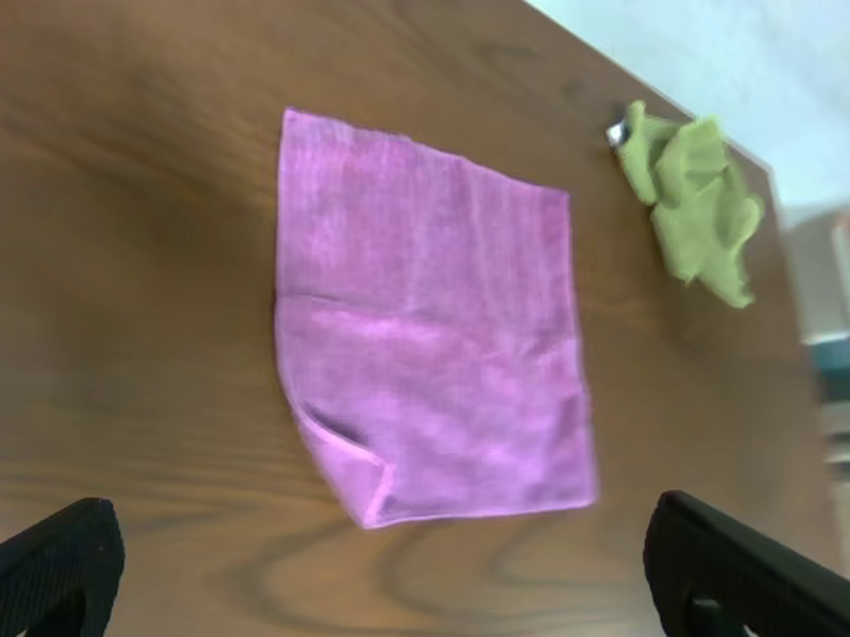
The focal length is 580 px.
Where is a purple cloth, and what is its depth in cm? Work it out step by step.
Pixel: (429, 335)
Opposite edges: (411, 141), (446, 515)
Size in pixels = sqrt((446 - 411)^2 + (515 - 141)^2) = 376 px
Actual size: about 29.2 cm
Distance from the camera = focal length * actual size / size in pixels = 580 * 29.2 / 376 = 45.0 cm
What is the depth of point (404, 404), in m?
0.406
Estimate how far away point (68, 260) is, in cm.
30.2
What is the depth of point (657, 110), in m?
0.756
